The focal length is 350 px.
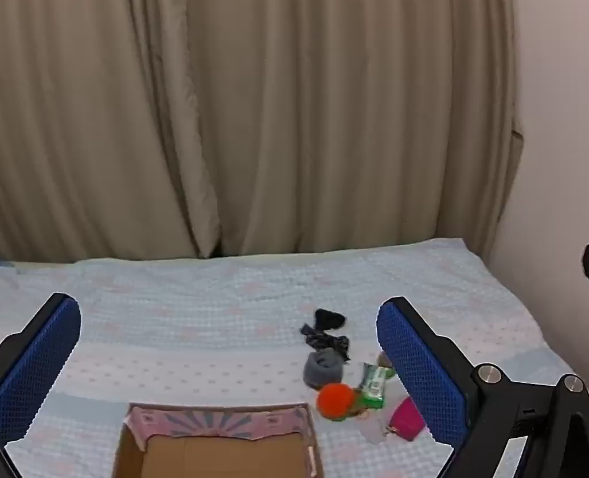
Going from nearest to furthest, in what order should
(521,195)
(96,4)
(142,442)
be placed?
(142,442), (96,4), (521,195)

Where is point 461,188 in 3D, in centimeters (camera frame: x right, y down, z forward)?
(62.5, -16.7, 119.3)

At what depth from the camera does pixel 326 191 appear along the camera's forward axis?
1115 mm

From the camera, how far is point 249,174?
1.093m

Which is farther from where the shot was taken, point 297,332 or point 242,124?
point 242,124

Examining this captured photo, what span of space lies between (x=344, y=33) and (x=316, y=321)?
2.571 feet

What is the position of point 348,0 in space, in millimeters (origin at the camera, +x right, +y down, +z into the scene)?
(183, -657, 827)

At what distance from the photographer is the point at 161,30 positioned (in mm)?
764

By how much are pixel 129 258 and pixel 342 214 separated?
2.423ft

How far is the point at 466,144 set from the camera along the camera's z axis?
43.59 inches

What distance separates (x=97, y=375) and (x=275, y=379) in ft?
1.330

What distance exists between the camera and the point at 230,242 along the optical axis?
3.913 ft

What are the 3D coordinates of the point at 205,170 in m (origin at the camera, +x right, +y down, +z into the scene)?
(-0.259, -0.201, 0.997)

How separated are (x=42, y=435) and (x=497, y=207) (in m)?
1.500

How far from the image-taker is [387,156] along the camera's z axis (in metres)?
1.075

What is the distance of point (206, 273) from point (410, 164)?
736 millimetres

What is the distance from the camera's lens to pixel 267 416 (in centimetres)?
56.4

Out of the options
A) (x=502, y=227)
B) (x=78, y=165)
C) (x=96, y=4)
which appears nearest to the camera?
(x=96, y=4)

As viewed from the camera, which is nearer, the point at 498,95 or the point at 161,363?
the point at 161,363

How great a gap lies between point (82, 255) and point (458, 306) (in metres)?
1.250

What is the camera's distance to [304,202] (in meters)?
1.168

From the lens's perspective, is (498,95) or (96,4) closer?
(96,4)

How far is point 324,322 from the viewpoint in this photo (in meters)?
0.868
